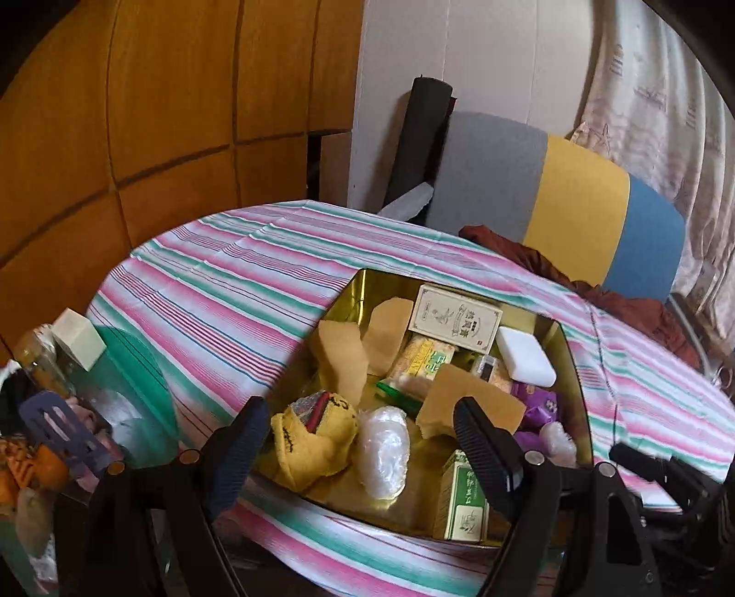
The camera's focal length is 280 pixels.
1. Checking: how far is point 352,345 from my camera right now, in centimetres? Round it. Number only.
24
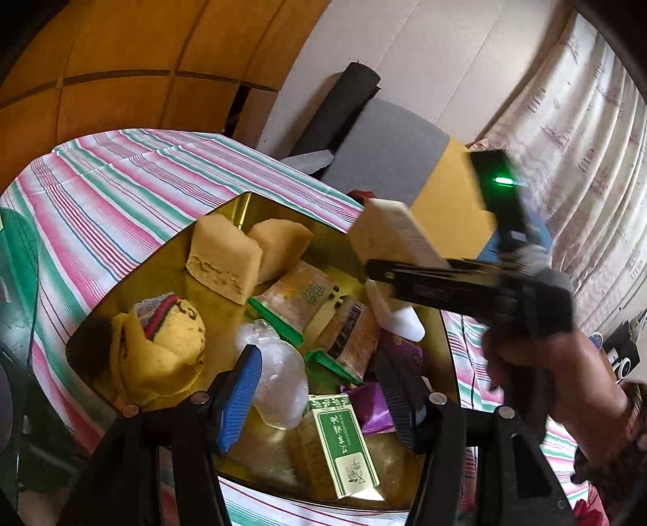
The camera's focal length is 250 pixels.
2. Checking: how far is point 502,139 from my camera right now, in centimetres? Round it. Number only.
81
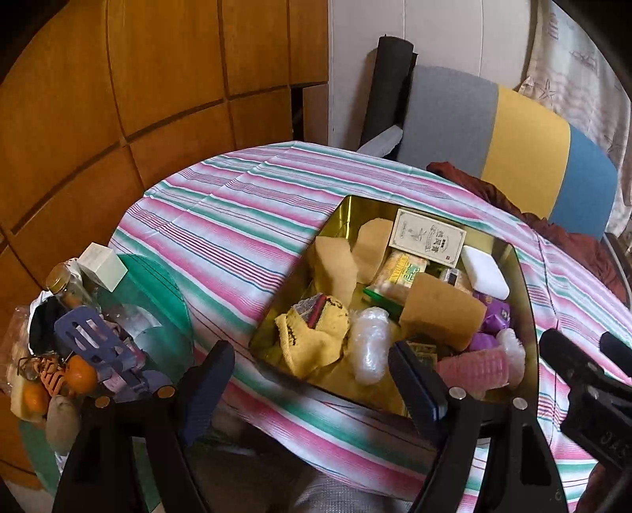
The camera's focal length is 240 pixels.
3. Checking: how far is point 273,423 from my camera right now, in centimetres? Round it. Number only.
19
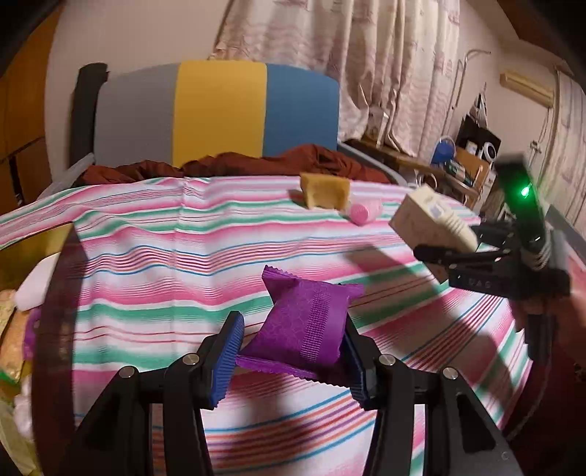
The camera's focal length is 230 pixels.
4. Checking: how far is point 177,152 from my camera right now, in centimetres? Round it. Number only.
75
